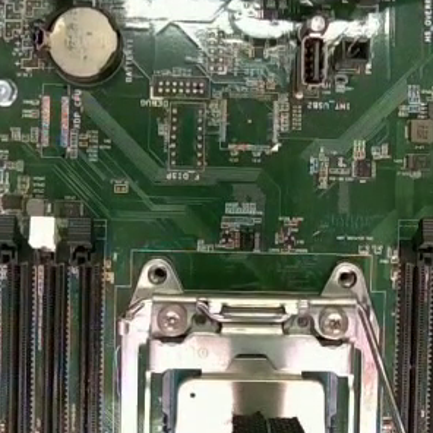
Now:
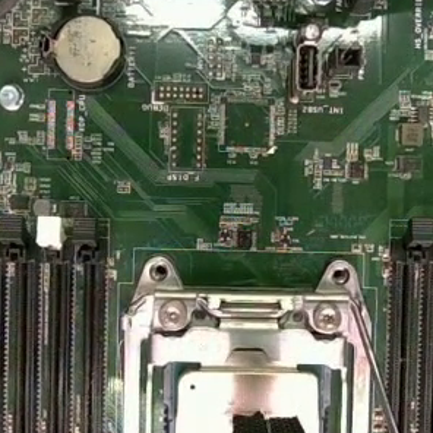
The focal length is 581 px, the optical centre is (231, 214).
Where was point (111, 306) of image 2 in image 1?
[108, 310]
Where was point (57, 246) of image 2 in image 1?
[51, 248]
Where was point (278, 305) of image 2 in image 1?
[282, 309]
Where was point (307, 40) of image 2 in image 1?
[313, 32]
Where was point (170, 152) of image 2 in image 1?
[169, 150]
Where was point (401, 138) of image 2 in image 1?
[411, 135]
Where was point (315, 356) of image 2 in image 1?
[321, 362]
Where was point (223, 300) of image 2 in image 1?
[224, 304]
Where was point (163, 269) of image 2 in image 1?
[161, 272]
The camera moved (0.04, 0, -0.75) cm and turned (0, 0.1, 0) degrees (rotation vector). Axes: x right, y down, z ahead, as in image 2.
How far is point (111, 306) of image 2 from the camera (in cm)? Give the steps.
Same point in image 1: (108, 310)
Lens distortion: small
Without the rotation = (108, 310) rotated by (0, -0.1, 0) degrees = (107, 310)
Disparity in x = 107 - 111 = -4 px, too small to triangulate
Depth by eye ≈ 17.6 cm
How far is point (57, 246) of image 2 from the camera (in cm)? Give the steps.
Same point in image 1: (51, 248)
Lens distortion: small
Without the rotation = (51, 248) rotated by (0, -0.1, 0) degrees = (50, 248)
Disparity in x = 50 - 57 = -7 px, too small to triangulate
Depth by eye ≈ 16.1 cm
